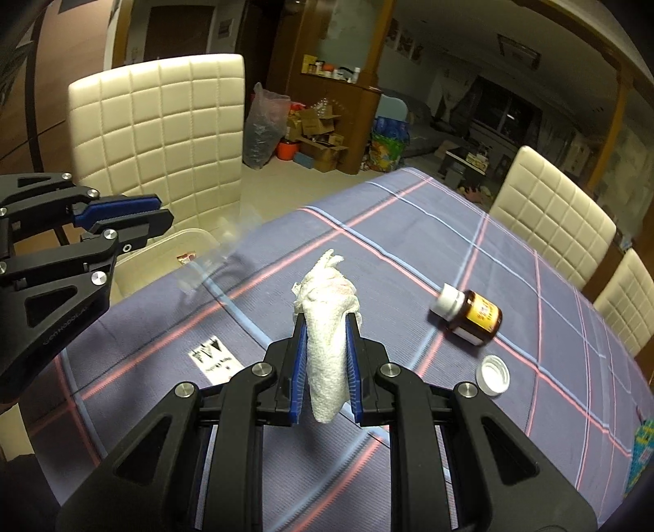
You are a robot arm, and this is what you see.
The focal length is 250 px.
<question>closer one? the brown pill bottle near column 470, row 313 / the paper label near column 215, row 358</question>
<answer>paper label</answer>
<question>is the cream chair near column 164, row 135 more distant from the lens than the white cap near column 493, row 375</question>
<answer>Yes.</answer>
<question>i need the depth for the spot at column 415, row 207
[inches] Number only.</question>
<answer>15.7</answer>
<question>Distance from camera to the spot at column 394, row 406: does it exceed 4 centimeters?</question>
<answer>Yes.</answer>
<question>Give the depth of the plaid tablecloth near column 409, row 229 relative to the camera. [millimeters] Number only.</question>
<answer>341</answer>
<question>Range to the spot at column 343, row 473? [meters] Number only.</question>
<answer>0.120</answer>
